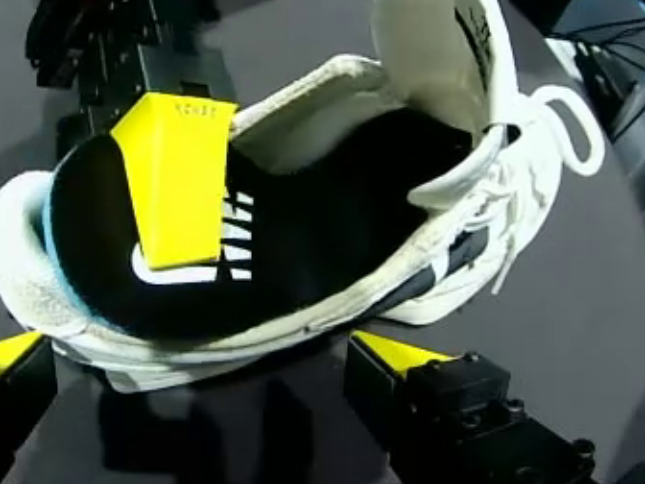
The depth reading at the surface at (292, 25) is 10.8 in.
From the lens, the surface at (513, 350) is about 8.7 in away.
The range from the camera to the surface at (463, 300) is 8.0 in.
